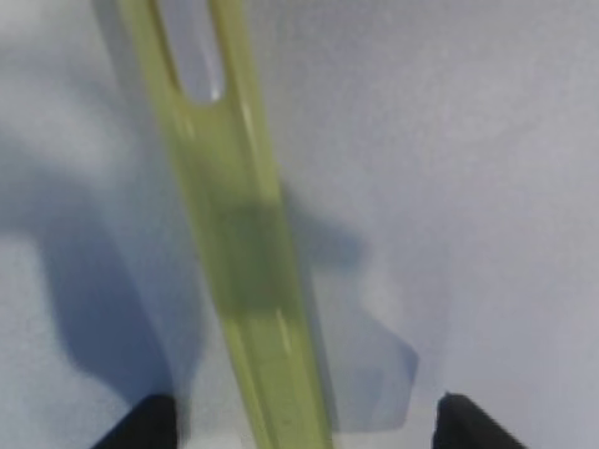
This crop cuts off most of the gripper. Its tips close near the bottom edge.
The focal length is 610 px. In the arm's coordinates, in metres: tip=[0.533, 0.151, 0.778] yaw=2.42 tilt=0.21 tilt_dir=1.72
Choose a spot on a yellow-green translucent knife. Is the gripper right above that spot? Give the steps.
Yellow-green translucent knife: at (256, 286)
Going straight down, the gripper lands at: (304, 441)
Offset right in the picture ≈ -0.009 m
Offset up in the picture ≈ 0.036 m
Picture right, in the arm's axes = (cos(yaw), sin(yaw)) = (cos(2.42), sin(2.42)) = (-0.751, 0.661)
Picture up, in the arm's axes = (-sin(yaw), cos(yaw)) = (-0.661, -0.751)
Move = offset right * picture right + offset up * picture up = -0.009 * (-0.751, 0.661) + 0.036 * (-0.661, -0.751) = (-0.017, -0.033) m
New position = tip + move = (0.533, 0.151) + (-0.017, -0.033) = (0.516, 0.118) m
Distance to move = sqrt((-0.017)^2 + (-0.033)^2) = 0.037 m
Lined up (within 0.02 m)? 0.037 >= 0.02, so no
